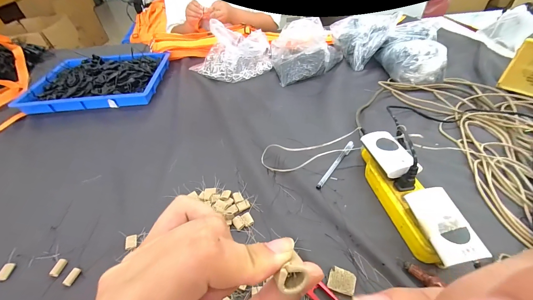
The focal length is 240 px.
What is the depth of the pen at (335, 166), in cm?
44.1
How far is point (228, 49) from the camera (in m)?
0.655
